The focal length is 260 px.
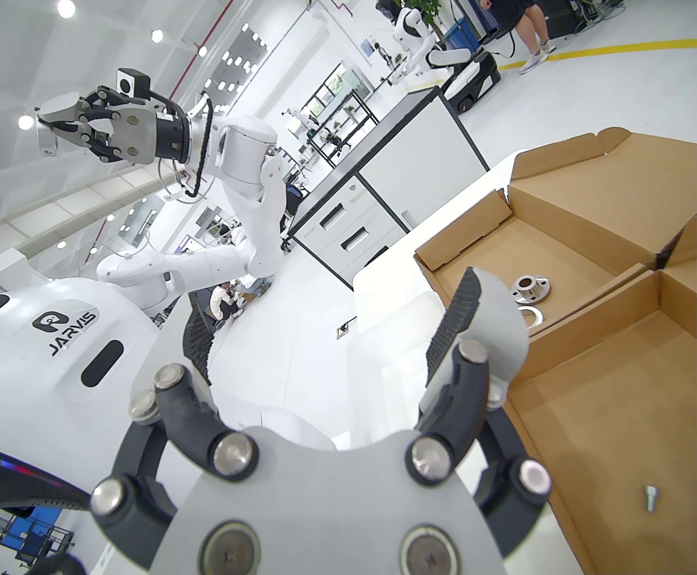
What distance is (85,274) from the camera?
5.35 meters

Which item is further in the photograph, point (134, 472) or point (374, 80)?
point (374, 80)

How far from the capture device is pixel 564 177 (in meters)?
0.45

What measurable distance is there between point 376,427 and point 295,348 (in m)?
2.25

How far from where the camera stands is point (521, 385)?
0.33 m

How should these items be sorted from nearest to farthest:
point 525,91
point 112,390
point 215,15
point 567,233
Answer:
point 112,390 → point 567,233 → point 525,91 → point 215,15

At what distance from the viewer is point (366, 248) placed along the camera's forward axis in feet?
3.55

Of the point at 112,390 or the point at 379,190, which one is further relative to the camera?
the point at 379,190

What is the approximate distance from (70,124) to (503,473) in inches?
18.52

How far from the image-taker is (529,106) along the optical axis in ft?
6.60

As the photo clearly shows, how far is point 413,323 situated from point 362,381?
5.46 inches

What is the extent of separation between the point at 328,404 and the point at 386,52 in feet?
19.80

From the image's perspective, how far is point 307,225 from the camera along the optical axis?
3.365 ft

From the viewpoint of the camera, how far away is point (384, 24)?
15.240ft

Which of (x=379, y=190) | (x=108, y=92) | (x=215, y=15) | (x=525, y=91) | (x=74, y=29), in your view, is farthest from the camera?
(x=215, y=15)

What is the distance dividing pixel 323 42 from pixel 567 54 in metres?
4.54

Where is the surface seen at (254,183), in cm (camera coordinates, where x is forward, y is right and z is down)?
(42.5, -12.9, -15.2)

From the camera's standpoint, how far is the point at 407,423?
41.6cm

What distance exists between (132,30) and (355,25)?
3776 millimetres

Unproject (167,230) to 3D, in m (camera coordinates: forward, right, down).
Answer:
(5.357, -3.395, -0.958)

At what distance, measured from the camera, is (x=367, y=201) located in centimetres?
97.8

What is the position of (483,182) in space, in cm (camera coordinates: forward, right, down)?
(68.2, 40.3, -25.5)
